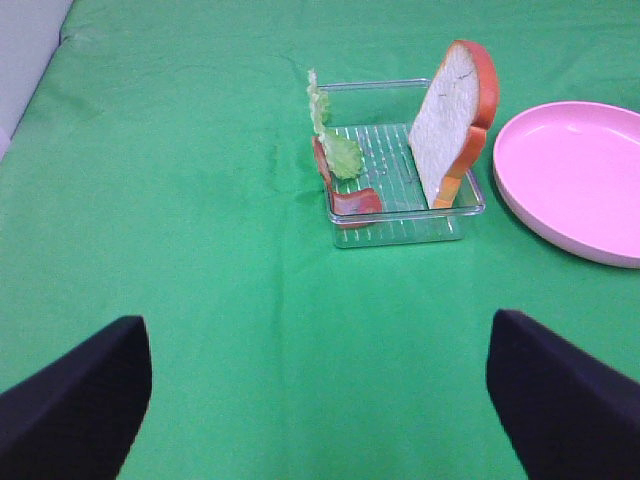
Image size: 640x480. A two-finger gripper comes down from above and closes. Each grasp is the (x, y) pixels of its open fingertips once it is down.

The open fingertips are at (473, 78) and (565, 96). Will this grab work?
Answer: No

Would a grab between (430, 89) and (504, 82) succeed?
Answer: Yes

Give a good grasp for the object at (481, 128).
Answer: [[417, 62], [504, 78]]

